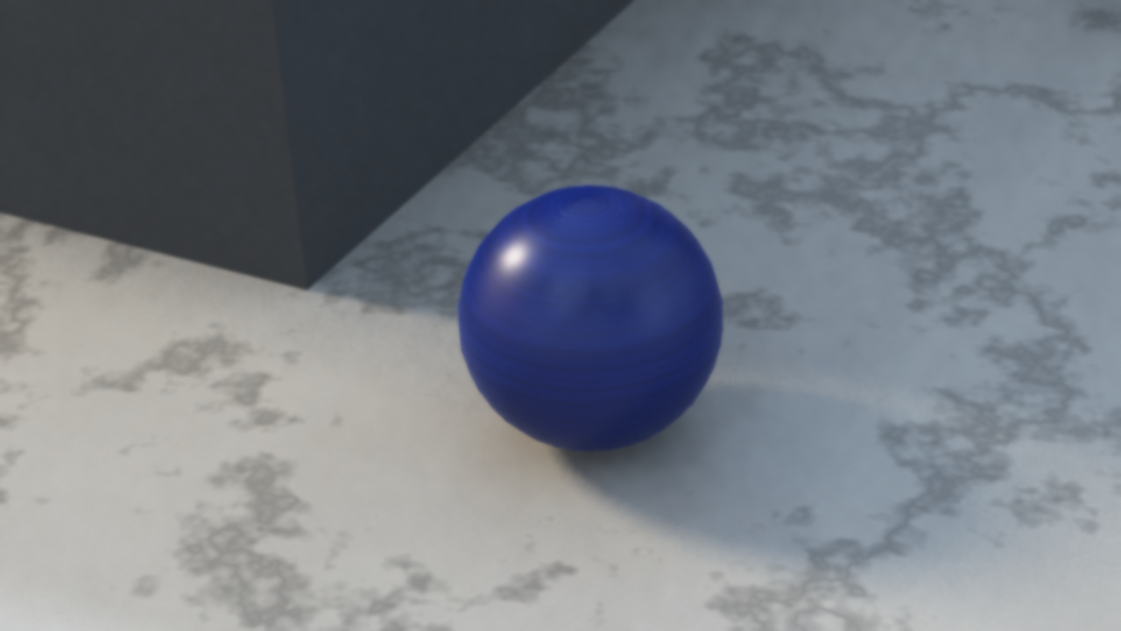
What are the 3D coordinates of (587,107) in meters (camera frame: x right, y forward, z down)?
(0.006, 0.451, -0.044)

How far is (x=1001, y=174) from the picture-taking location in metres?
0.419

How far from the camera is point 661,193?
418 millimetres

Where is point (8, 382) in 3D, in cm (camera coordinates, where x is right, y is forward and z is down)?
(-9.7, 37.0, 1.2)

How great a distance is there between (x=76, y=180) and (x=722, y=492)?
14.9 cm

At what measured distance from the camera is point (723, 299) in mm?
384

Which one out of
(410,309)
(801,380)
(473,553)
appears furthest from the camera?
(410,309)

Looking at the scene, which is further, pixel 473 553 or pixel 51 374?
pixel 51 374

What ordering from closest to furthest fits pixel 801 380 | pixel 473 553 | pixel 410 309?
pixel 473 553
pixel 801 380
pixel 410 309

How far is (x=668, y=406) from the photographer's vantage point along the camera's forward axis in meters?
0.329

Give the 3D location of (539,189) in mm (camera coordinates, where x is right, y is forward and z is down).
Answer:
(-4, 421, -25)

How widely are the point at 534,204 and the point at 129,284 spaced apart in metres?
0.101

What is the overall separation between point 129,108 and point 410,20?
0.056 meters

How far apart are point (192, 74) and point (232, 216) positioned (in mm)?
29

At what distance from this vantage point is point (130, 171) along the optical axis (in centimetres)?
39.8

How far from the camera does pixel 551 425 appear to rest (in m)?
0.328

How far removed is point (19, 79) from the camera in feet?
1.310

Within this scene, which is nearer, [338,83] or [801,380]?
[801,380]

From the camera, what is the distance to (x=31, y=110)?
15.84 inches

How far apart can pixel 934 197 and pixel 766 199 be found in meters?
0.033

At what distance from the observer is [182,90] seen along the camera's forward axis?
0.381m

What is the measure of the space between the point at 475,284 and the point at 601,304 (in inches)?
0.90

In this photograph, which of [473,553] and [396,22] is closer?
[473,553]
